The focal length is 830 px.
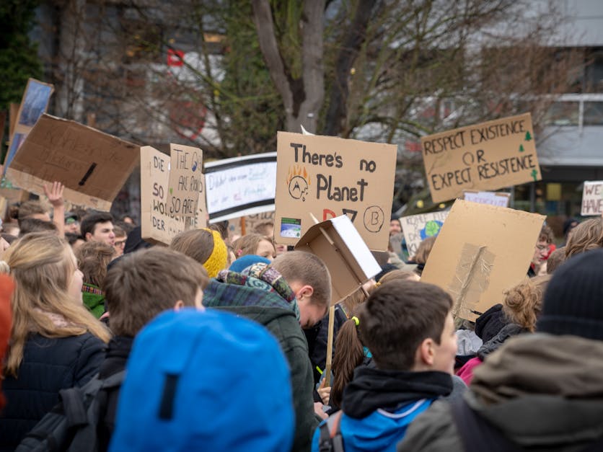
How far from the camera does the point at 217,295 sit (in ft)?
11.8

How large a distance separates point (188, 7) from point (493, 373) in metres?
16.4

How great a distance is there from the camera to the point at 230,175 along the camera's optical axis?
815 cm

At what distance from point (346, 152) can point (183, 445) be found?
14.1 ft

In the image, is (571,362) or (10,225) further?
(10,225)

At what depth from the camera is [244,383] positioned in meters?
1.93

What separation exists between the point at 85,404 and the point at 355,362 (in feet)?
5.39

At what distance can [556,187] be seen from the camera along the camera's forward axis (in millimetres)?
28442

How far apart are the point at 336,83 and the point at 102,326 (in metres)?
9.86

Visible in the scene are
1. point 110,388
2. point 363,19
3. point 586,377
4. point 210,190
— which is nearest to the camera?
point 586,377

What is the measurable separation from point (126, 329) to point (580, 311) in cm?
162

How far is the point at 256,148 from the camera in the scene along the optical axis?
56.6 feet

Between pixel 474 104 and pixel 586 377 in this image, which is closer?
pixel 586 377

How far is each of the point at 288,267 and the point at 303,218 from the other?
1.93 metres

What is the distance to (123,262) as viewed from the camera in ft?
10.1

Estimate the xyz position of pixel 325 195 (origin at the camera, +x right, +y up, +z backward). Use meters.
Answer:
(0.17, 0.22, -5.95)

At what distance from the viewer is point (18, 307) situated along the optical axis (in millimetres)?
3435

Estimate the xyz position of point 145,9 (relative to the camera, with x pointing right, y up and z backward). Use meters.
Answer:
(-3.21, 4.45, -17.34)

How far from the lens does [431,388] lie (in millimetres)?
2801

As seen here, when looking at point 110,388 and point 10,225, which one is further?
point 10,225

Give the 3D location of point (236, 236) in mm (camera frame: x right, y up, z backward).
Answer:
(-910, -141, -11714)

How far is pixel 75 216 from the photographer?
1283cm

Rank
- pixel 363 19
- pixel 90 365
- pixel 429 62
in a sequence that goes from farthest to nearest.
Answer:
1. pixel 429 62
2. pixel 363 19
3. pixel 90 365
